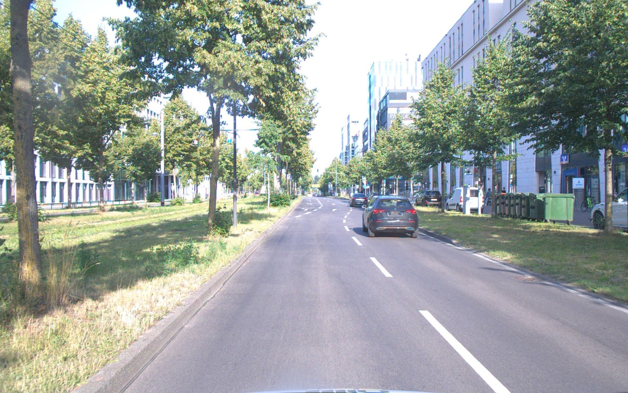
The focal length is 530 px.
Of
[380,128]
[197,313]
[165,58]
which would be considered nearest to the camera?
[197,313]

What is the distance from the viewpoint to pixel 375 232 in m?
18.3

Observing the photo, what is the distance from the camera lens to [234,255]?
37.1ft

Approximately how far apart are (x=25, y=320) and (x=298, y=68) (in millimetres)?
13011

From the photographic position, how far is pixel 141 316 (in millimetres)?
5583

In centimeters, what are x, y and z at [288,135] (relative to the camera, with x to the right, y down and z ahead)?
(-254, -454, 4378)

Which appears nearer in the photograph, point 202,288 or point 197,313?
point 197,313

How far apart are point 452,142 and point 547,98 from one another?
1917cm

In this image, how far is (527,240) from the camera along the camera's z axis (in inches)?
605

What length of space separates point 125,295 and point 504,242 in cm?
1181

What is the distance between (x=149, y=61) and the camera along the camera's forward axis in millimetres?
13844

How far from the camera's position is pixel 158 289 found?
23.4 feet

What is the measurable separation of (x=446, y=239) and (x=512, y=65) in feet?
19.5

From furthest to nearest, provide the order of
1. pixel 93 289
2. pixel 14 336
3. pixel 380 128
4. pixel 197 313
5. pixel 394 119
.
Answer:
pixel 380 128 → pixel 394 119 → pixel 93 289 → pixel 197 313 → pixel 14 336

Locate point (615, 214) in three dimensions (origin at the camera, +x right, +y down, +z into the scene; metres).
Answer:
(10.49, 0.71, 18.68)

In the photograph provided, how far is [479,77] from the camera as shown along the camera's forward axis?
26.1m

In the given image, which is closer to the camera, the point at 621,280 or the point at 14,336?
the point at 14,336

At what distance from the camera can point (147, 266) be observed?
9566 millimetres

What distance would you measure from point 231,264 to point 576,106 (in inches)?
456

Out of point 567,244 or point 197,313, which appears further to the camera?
point 567,244

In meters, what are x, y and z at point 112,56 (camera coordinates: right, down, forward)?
(-5.72, -3.60, 14.59)

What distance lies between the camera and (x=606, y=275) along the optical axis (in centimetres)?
937

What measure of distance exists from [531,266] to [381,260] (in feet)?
10.7
